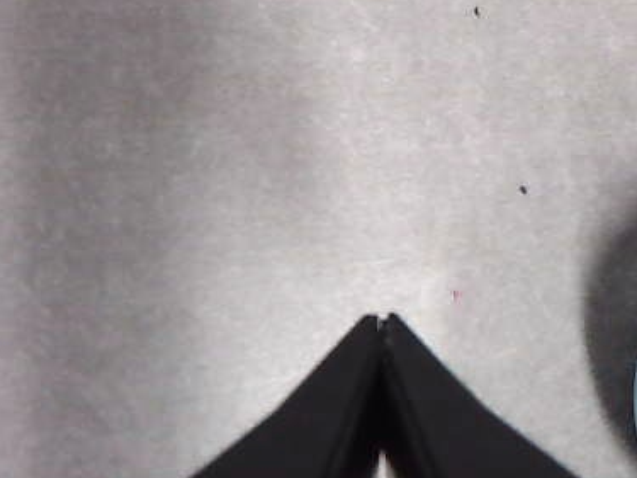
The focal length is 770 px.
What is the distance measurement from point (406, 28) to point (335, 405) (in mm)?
213

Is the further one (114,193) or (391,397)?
(114,193)

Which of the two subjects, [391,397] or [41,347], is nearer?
[391,397]

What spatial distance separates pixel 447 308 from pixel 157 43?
0.448 ft

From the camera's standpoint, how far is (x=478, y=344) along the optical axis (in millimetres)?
278

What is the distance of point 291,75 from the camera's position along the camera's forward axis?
27.1 centimetres

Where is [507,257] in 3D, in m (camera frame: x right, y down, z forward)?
(0.070, 0.007, 0.285)

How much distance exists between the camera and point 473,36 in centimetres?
29.1

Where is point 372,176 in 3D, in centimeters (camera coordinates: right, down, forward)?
(1.9, -2.3, 27.5)

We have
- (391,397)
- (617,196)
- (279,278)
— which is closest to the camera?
(391,397)

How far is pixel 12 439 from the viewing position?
238mm

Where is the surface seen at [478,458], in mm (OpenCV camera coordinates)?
(17, 24, 85)

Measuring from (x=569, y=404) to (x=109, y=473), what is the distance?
161mm

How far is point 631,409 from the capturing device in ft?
0.958

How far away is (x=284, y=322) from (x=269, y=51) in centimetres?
9.4

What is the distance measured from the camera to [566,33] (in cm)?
30.2

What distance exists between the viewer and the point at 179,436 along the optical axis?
24.9cm

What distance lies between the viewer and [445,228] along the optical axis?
0.280m

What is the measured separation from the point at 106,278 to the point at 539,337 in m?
0.154

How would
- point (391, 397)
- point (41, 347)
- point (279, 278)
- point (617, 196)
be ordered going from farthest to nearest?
point (617, 196), point (279, 278), point (41, 347), point (391, 397)

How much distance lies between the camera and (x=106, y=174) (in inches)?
9.92

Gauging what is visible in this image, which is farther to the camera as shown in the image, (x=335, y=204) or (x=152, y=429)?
(x=335, y=204)

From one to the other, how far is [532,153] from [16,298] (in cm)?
18.7
